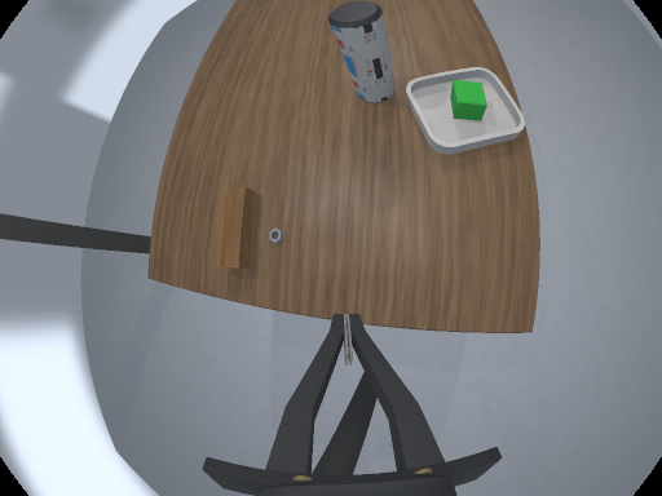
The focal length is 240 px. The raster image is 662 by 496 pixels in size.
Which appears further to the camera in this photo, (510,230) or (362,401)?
(362,401)

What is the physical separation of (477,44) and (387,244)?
1.172ft

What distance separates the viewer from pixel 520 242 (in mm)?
214

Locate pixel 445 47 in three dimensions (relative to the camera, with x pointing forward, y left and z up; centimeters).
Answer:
(25.1, -17.4, 30.5)

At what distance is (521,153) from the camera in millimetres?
217

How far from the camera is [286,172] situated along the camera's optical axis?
0.31m

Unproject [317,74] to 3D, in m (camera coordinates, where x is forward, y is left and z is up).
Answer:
(0.309, 0.021, 0.268)

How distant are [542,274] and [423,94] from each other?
1135mm

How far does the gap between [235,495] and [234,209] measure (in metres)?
2.65

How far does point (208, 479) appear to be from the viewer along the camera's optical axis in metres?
1.38

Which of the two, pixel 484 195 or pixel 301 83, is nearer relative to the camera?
pixel 484 195

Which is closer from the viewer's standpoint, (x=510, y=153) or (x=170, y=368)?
(x=510, y=153)

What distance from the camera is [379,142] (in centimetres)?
27.2

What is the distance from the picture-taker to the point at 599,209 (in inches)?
29.20

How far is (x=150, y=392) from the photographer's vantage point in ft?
5.36

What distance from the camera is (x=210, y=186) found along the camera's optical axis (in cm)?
34.9

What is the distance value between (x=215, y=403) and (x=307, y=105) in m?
1.87
